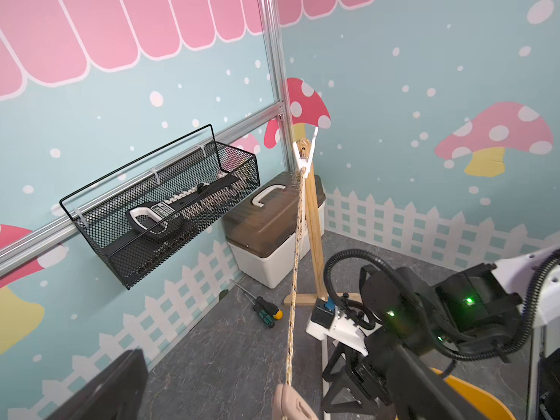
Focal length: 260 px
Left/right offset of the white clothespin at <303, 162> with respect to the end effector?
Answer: Right: 0.060 metres.
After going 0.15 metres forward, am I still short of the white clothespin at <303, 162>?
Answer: Yes.
